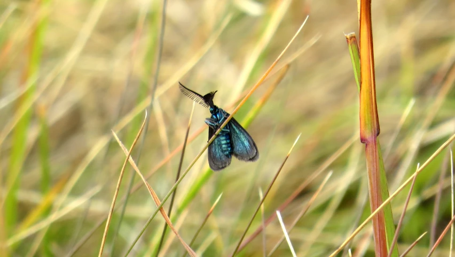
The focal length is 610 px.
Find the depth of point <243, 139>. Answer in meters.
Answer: 0.121 m
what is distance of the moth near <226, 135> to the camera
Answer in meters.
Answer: 0.123 m
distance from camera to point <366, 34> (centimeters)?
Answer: 10.3 cm
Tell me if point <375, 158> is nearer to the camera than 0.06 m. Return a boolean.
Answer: false
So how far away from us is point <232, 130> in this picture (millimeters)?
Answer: 122 mm
